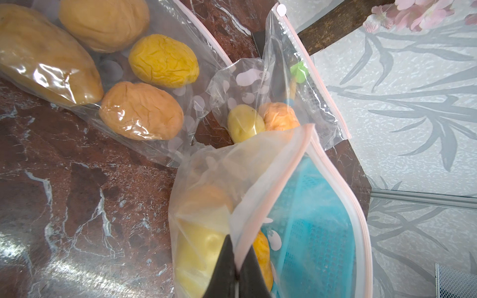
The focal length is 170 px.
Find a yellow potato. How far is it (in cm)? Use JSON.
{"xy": [246, 124], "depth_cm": 25.4}
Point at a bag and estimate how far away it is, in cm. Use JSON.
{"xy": [72, 82], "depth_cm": 15.1}
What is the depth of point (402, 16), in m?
0.232
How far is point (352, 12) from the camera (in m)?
0.282
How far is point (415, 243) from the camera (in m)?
0.660
